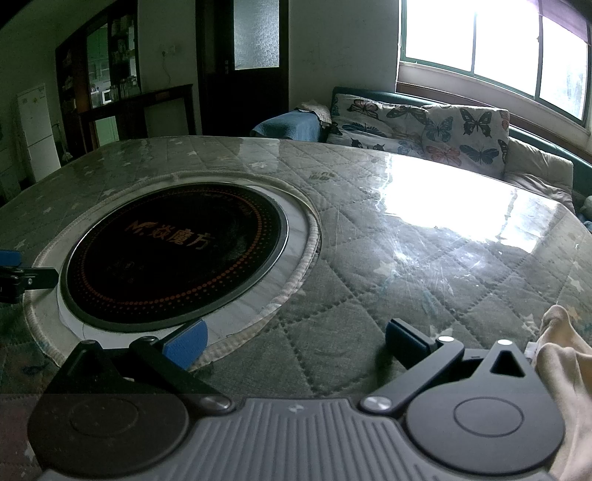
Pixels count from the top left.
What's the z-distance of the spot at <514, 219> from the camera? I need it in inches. Depth: 10.9in.
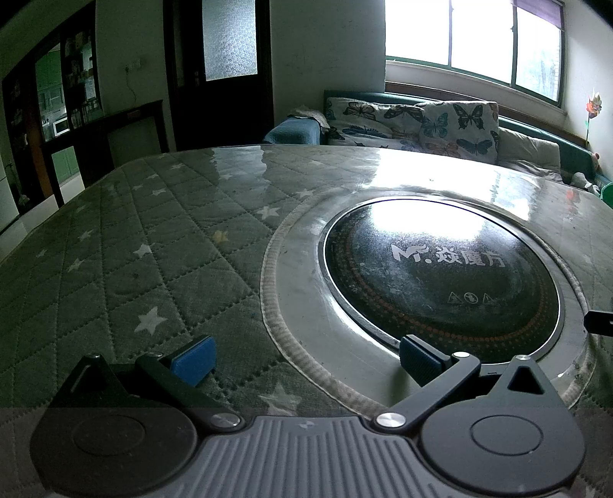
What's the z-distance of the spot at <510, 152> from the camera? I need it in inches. Depth: 57.6in.
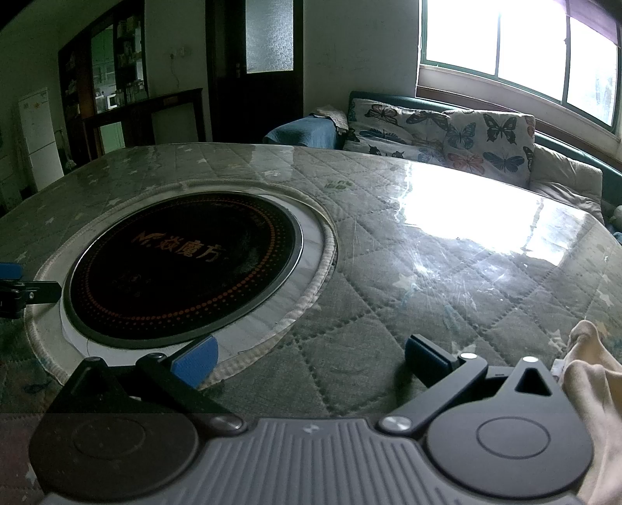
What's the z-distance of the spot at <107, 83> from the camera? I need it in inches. Depth: 112.5in.
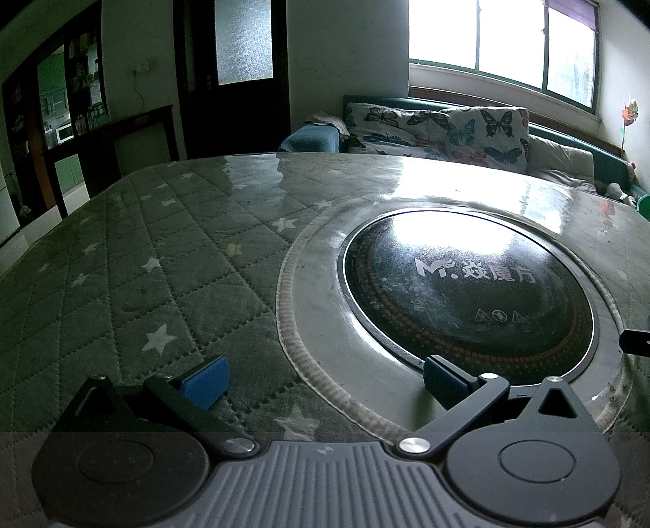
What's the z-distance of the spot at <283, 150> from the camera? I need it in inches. Depth: 45.8in.
